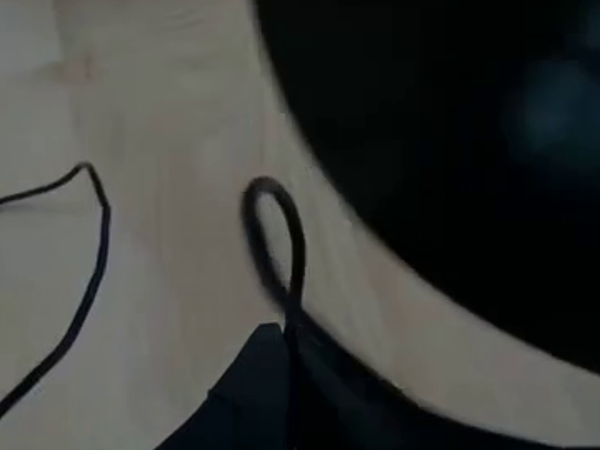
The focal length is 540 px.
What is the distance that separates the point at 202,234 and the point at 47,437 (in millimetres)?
83

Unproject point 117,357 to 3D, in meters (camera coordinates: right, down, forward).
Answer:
(-0.060, 0.044, 0.171)

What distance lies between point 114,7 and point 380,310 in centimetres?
16.8

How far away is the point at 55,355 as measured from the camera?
0.560 ft

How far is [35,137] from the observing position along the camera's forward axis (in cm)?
20.4

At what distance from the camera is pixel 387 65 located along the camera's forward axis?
21.0 centimetres

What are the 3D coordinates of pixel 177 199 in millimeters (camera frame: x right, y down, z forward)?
(-45, -9, 193)

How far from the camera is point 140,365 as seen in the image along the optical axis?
17.0 cm

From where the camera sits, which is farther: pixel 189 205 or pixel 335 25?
pixel 335 25

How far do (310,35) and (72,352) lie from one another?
5.81 inches

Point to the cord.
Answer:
(274,254)

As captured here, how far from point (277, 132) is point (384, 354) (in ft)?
0.289

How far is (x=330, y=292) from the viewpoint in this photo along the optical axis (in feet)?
0.589

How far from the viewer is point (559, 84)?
0.208 m

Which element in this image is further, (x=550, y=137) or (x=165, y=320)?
(x=550, y=137)

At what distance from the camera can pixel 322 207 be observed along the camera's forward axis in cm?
19.2

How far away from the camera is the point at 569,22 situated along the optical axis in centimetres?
21.3

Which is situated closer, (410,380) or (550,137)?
(410,380)
